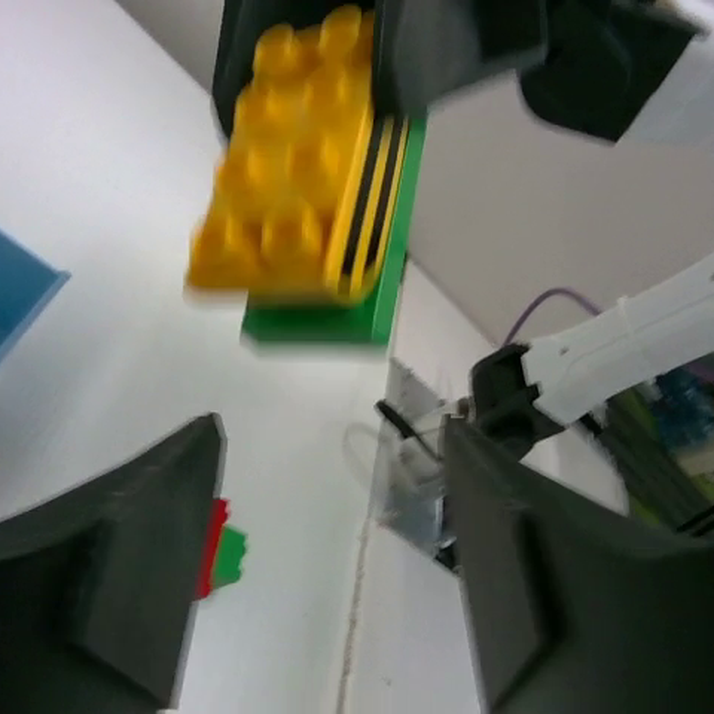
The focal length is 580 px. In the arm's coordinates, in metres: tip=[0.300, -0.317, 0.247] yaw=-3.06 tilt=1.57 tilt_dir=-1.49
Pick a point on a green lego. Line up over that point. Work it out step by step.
Green lego: at (365, 323)
Where the gripper would land: (5, 630)
Error right in the picture ~ -0.022 m, ignoring height (the point only appears right of the landing spot because of the viewpoint)
Error up in the picture ~ -0.002 m
Picture right, in the arm's axes = (cos(yaw), sin(yaw)) = (cos(-3.06), sin(-3.06)) = (-0.997, -0.082)
Picture up, in the arm's axes = (-sin(yaw), cos(yaw)) = (0.082, -0.997)
Move = error right * picture right + error up * picture up = -0.022 * (-0.997, -0.082) + (-0.002) * (0.082, -0.997) = (0.022, 0.004) m
Goal = tip + move = (0.300, -0.317) + (0.022, 0.004) = (0.322, -0.313) m
Distance to move = sqrt(0.022**2 + 0.004**2) = 0.022 m
Lined up before moving (within 0.02 m)? 0.022 >= 0.02, so no
